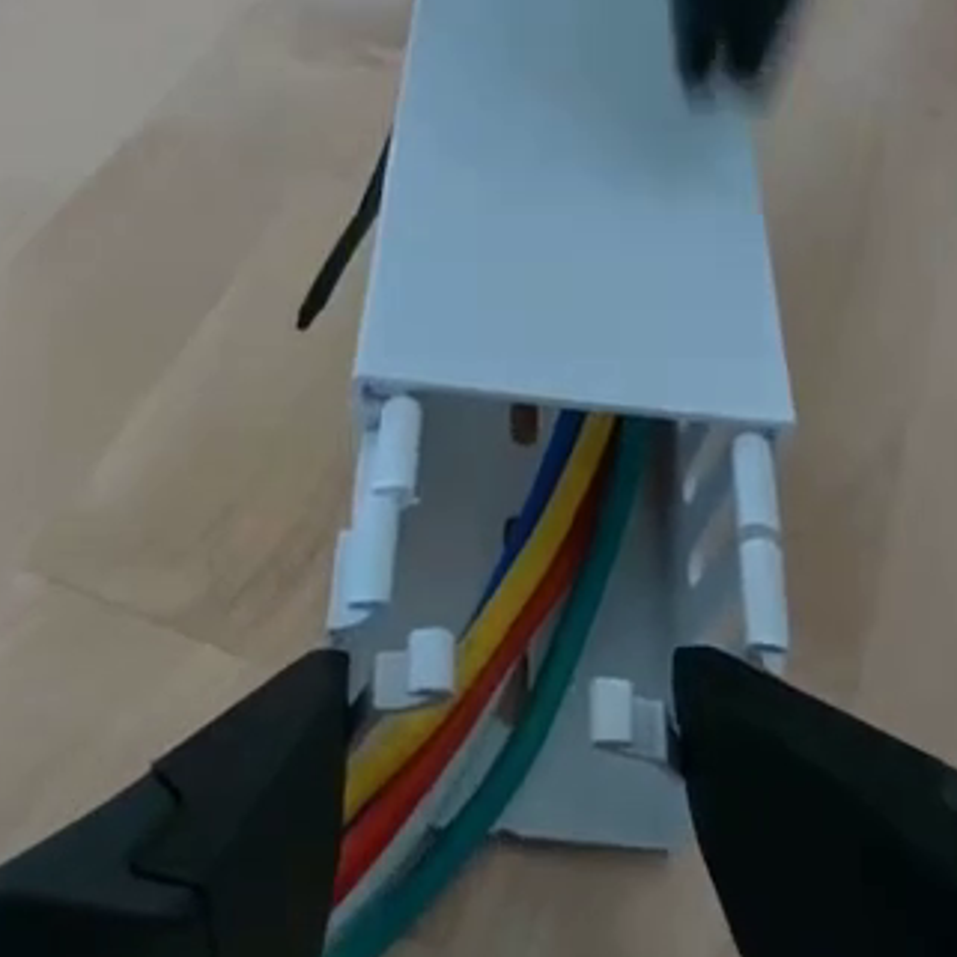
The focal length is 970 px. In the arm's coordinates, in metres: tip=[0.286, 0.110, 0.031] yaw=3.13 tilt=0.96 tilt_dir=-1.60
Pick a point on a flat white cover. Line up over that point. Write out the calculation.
Flat white cover: pixel (579, 219)
Where the gripper would land: (510, 761)
Offset right in the picture: about 0.007 m
Offset up in the picture: about 0.052 m
Picture right, in the arm's axes = (cos(yaw), sin(yaw)) = (cos(3.13), sin(3.13)) = (-1.000, 0.012)
Picture up, in the arm's axes = (-sin(yaw), cos(yaw)) = (-0.012, -1.000)
Move = offset right * picture right + offset up * picture up = 0.007 * (-1.000, 0.012) + 0.052 * (-0.012, -1.000) = (-0.008, -0.052) m
New position = tip + move = (0.286, 0.110) + (-0.008, -0.052) = (0.278, 0.058) m
Length of the move = sqrt((-0.008)^2 + (-0.052)^2) = 0.053 m
Lined up before the move (within 0.02 m)? 0.053 >= 0.02, so no
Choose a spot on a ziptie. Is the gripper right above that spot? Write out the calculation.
Ziptie: pixel (344, 242)
Where the gripper would land: (510, 761)
Offset right in the picture: about -0.028 m
Offset up in the picture: about 0.111 m
Picture right, in the arm's axes = (cos(yaw), sin(yaw)) = (cos(3.13), sin(3.13)) = (-1.000, 0.012)
Picture up, in the arm's axes = (-sin(yaw), cos(yaw)) = (-0.012, -1.000)
Move = offset right * picture right + offset up * picture up = -0.028 * (-1.000, 0.012) + 0.111 * (-0.012, -1.000) = (0.027, -0.111) m
New position = tip + move = (0.286, 0.110) + (0.027, -0.111) = (0.313, -0.001) m
Length of the move = sqrt(0.027^2 + (-0.111)^2) = 0.114 m
Lined up (within 0.02 m)? 0.114 >= 0.02, so no
